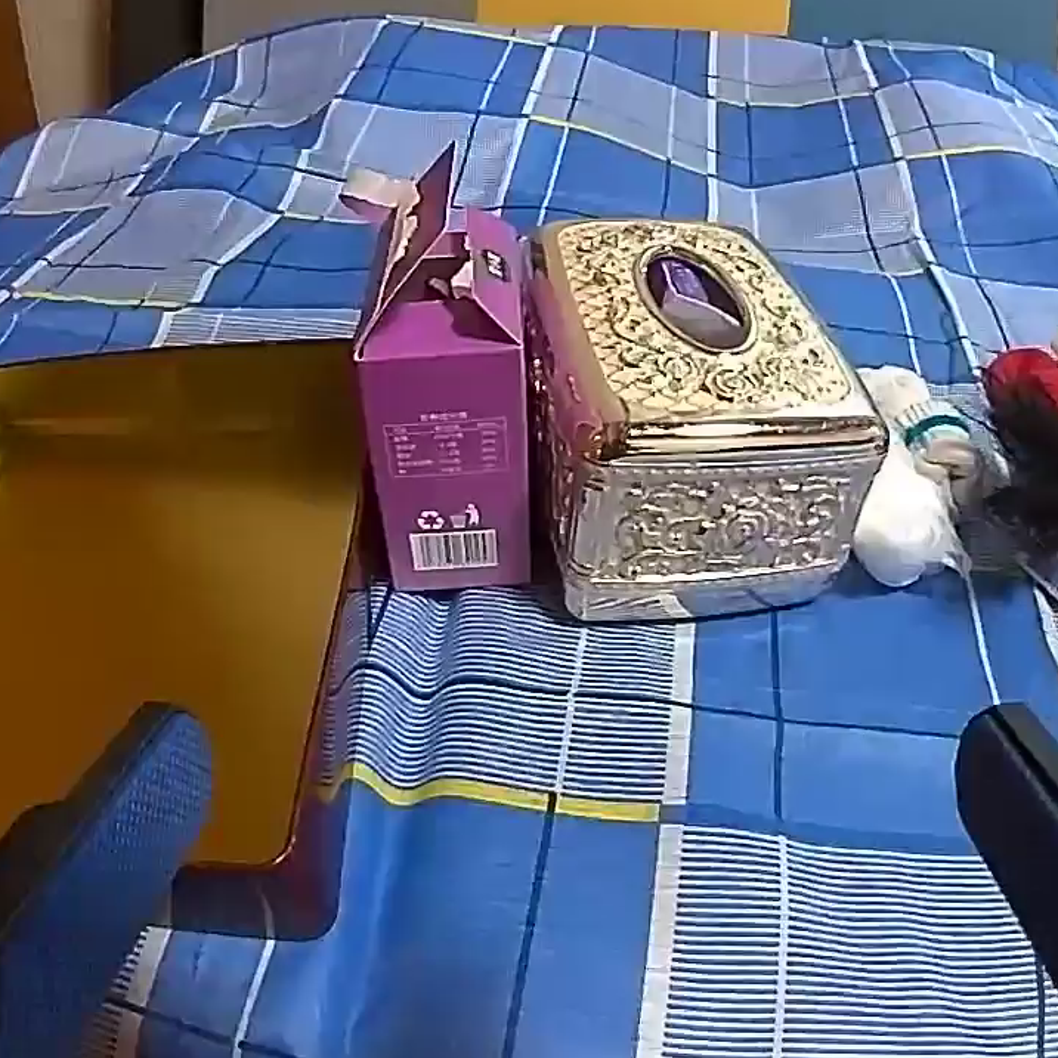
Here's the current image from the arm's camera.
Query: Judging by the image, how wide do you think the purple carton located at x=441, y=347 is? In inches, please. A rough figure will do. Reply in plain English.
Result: About 2in.
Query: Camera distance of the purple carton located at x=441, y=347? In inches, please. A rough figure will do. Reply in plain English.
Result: That's 12in.
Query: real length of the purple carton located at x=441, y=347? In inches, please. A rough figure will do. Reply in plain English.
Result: Looks like 7in.
